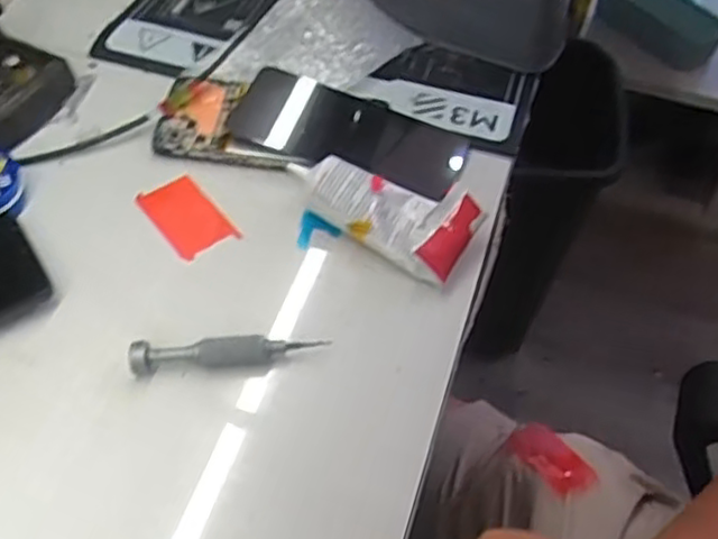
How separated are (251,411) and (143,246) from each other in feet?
0.461

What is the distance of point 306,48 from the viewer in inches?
22.38

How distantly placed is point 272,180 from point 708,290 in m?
1.212

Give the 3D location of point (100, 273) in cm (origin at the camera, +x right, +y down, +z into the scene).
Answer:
(-15.8, 0.2, 45.4)

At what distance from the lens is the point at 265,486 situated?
376 mm

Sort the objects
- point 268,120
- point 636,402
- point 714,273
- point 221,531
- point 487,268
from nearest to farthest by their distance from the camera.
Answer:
point 221,531
point 487,268
point 268,120
point 636,402
point 714,273

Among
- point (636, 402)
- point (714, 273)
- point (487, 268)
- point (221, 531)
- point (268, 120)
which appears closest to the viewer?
point (221, 531)

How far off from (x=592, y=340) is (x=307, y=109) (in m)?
0.928

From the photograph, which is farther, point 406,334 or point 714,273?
point 714,273

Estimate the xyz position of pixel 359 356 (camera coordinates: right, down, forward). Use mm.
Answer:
(0, 49, 421)

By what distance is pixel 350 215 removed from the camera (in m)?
0.459

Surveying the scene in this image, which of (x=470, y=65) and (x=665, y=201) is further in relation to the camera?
(x=665, y=201)

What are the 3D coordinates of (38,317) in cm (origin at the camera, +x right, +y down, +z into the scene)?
(-18.7, 2.8, 43.5)

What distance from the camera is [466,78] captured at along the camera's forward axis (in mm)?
602

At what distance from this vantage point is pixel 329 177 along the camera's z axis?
466 mm

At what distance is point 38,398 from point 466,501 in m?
0.320

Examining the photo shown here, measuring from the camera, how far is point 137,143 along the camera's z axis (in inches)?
20.53

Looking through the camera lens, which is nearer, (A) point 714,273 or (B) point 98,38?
(B) point 98,38

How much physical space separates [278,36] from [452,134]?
0.156 meters

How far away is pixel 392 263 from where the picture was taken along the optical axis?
1.509 ft

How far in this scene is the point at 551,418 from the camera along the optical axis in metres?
1.241

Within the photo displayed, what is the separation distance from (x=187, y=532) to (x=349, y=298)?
16.0cm

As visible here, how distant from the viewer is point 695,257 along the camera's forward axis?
4.811 ft
